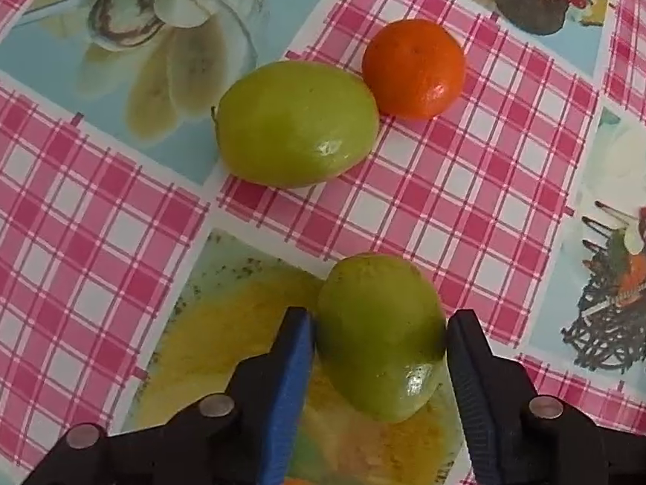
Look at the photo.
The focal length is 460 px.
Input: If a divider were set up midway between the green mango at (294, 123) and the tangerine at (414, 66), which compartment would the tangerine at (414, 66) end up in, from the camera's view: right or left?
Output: Right.
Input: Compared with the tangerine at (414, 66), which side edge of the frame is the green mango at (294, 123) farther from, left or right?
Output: Right.
